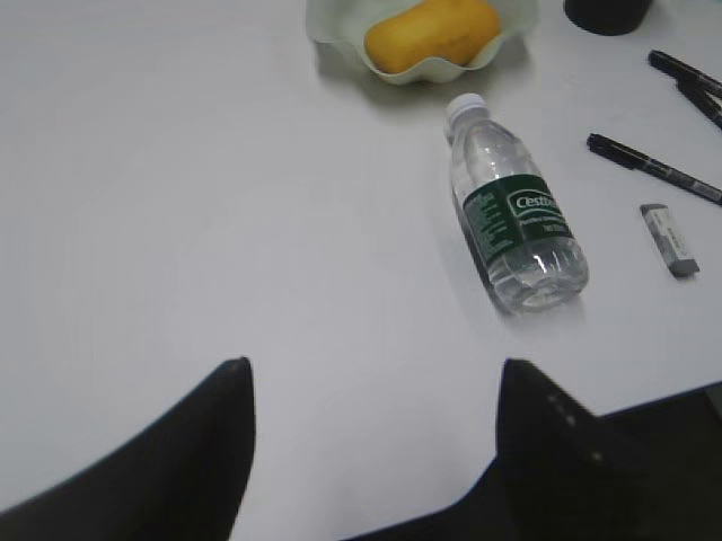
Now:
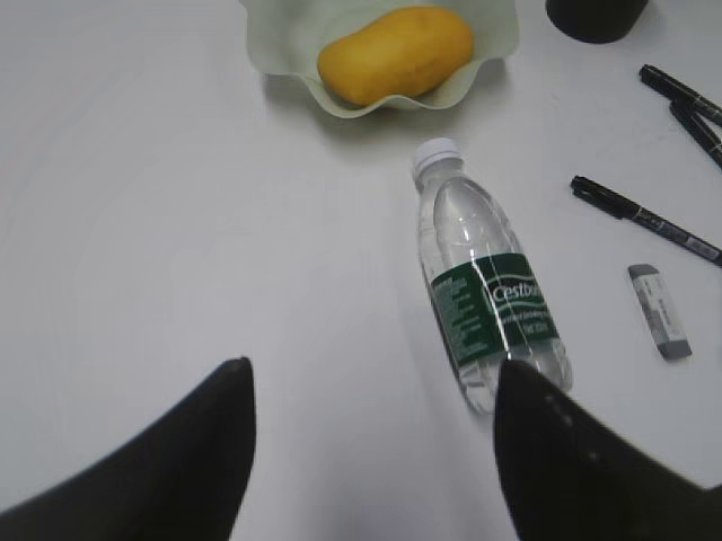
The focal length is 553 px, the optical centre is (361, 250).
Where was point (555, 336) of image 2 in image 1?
[571, 237]
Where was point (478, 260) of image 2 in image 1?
[503, 179]
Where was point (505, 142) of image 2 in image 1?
[528, 109]
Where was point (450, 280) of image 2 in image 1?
[479, 196]
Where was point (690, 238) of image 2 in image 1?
[696, 182]
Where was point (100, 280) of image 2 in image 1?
[179, 205]
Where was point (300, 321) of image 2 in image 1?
[347, 241]
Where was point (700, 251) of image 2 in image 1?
[704, 194]
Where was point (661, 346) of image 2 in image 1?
[671, 265]
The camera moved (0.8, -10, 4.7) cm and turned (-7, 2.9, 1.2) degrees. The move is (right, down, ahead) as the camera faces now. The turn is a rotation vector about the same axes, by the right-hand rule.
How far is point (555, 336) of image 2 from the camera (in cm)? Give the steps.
Match in image 1: (571, 237)
Lens distortion: small
Corrected for the turn = (571, 237) rotated by (7, -2.9, -1.2) degrees = (541, 166)
Shift in y = 166 - 336 = -170 px
Pixels from centre = 166 - 250 = -84 px
Depth = (focal length × move down - pixels from centre × move ahead) / shift = (553 × (-10) - (-84) × 4.7) / (-170) = (-5530 - (-394.8)) / (-170) = -5135.2 / (-170) = 30.2 cm
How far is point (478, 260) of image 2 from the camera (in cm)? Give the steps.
Match in image 1: (503, 179)
Lens distortion: small
Corrected for the turn = (503, 179) rotated by (7, -2.9, -1.2) degrees = (474, 107)
Shift in y = 107 - 260 = -153 px
Pixels from centre = 107 - 250 = -143 px
Depth = (focal length × move down - pixels from centre × move ahead) / shift = (553 × (-10) - (-143) × 4.7) / (-153) = (-5530 - (-672.1)) / (-153) = -4857.9 / (-153) = 31.8 cm
